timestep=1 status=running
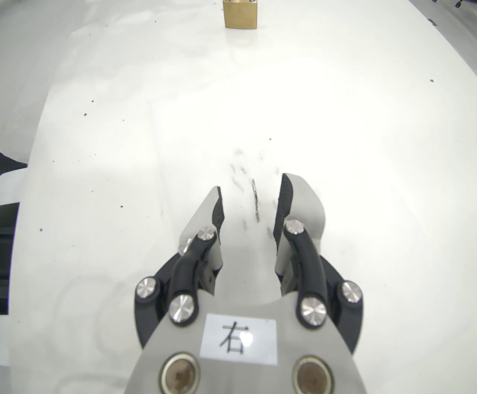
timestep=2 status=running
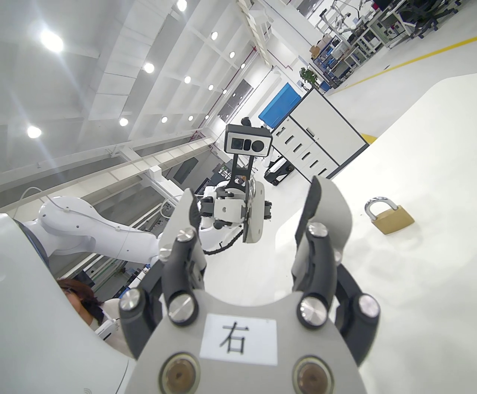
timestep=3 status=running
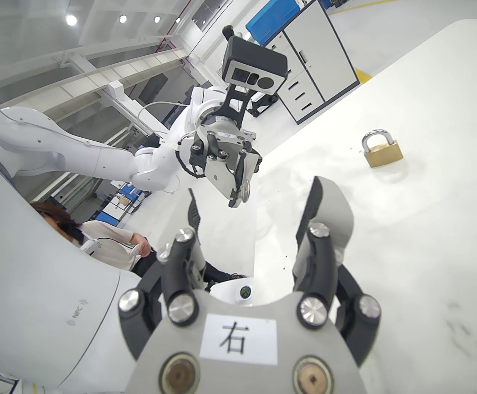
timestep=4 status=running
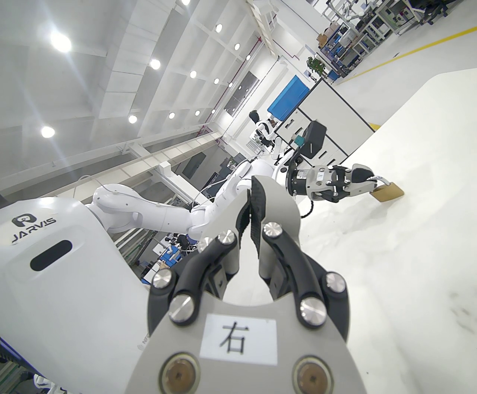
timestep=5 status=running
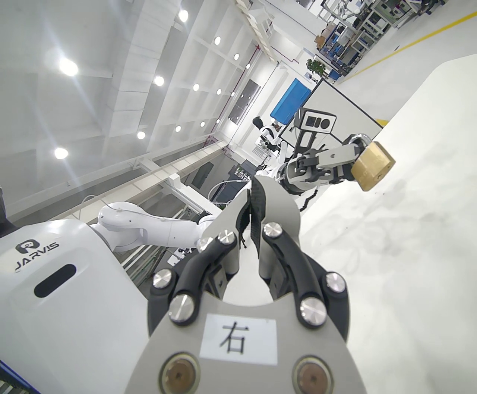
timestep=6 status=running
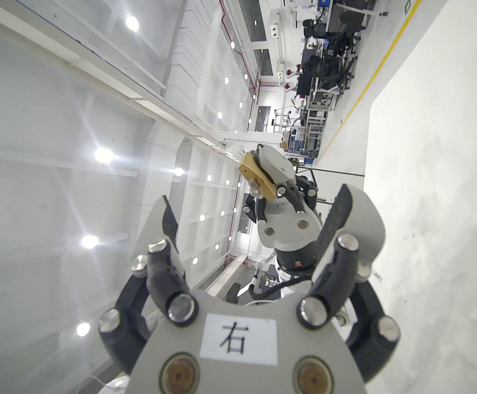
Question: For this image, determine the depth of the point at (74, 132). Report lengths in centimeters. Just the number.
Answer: 288.1

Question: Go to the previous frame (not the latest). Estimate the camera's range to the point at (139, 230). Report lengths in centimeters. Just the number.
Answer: 53.9

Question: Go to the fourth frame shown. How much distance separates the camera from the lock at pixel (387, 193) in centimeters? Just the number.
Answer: 31.6

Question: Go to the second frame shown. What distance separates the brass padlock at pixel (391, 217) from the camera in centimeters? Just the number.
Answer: 26.0

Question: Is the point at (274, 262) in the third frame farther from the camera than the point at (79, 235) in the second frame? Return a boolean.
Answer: false

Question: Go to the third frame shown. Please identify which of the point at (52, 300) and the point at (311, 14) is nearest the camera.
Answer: point at (52, 300)

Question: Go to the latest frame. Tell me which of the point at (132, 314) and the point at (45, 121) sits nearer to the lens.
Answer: point at (132, 314)

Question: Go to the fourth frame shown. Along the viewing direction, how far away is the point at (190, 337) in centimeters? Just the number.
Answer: 6.2

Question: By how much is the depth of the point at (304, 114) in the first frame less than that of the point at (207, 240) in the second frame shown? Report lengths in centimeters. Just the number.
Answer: 32.0

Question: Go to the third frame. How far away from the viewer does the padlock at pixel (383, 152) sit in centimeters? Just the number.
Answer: 25.7

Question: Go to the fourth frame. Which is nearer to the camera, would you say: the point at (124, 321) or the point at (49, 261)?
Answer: point at (49, 261)

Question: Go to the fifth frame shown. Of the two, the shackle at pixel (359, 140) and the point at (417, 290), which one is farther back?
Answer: shackle at pixel (359, 140)

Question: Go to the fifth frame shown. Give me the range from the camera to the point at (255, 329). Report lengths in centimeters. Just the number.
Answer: 6.1

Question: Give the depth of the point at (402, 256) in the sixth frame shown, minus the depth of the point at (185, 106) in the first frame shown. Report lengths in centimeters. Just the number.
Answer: 12.2

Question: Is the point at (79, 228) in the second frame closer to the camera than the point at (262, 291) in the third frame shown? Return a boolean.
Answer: false

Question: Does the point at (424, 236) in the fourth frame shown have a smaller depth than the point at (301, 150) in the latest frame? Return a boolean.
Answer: true

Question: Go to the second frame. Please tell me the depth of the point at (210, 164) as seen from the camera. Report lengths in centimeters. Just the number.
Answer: 793.1

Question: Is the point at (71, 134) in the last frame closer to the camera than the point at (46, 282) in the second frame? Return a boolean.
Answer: false

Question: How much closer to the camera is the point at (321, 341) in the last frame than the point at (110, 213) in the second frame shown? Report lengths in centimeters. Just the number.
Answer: 497.1

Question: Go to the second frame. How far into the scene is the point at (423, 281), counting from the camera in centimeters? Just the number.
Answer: 19.2

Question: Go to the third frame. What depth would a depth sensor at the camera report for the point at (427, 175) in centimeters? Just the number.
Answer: 21.2

